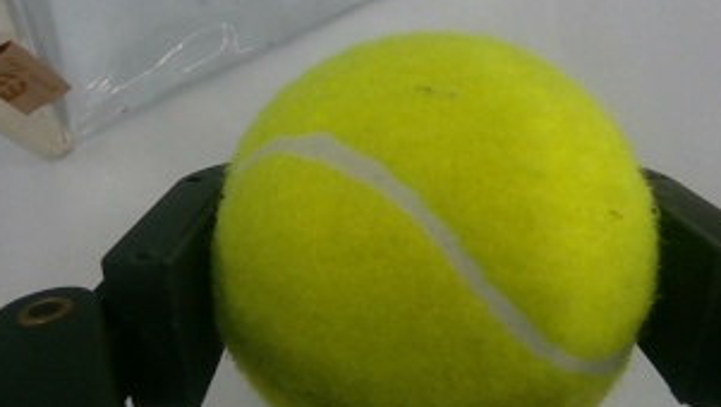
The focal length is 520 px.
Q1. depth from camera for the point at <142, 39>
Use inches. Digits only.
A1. 9

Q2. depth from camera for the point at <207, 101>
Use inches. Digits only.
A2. 8

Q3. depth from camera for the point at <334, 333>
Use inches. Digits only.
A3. 2

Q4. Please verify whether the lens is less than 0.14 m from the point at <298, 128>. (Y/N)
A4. Y.

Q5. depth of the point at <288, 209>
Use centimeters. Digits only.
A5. 6

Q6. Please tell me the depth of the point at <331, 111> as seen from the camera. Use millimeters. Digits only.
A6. 62

